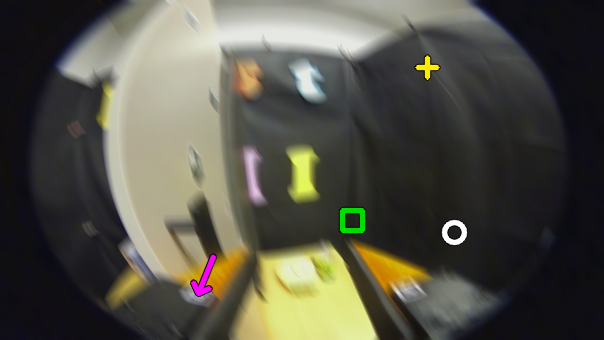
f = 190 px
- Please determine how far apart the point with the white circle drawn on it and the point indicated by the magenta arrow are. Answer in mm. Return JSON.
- {"value_mm": 857}
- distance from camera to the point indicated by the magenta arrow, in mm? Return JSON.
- {"value_mm": 61}
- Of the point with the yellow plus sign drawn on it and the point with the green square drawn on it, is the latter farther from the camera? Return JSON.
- {"value": true}
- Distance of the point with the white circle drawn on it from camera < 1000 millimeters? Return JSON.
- {"value": true}
